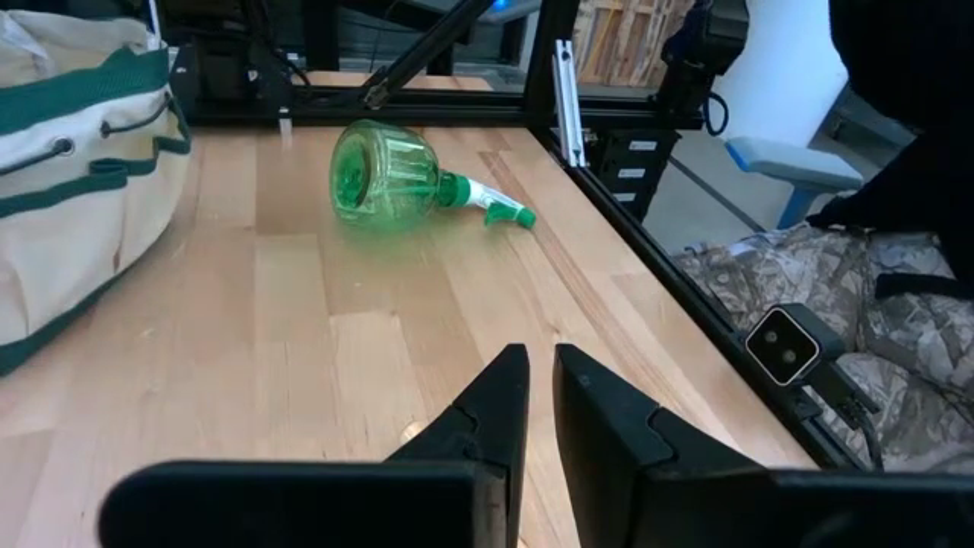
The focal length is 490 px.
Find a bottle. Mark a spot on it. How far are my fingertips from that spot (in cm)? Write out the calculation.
Where the fingertips would meet: pixel (537, 365), depth ≈ 11.0 cm
Bottle: pixel (390, 181), depth ≈ 37.3 cm
Forward = object depth - fingertip depth = 37.3 - 11.0 = 26.3 cm
Right of the fingertips ≈ -8.7 cm
Down from the fingertips ≈ -9.3 cm
Total distance = sqrt(forward^2 + right^2 + down^2) = sqrt(26.3^2 + (-8.7)^2 + (-9.3)^2) = 29.2 cm
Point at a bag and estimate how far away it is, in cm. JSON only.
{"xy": [93, 124], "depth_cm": 25.2}
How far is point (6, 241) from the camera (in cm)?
24.0
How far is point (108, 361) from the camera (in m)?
0.29
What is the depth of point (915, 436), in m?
0.54
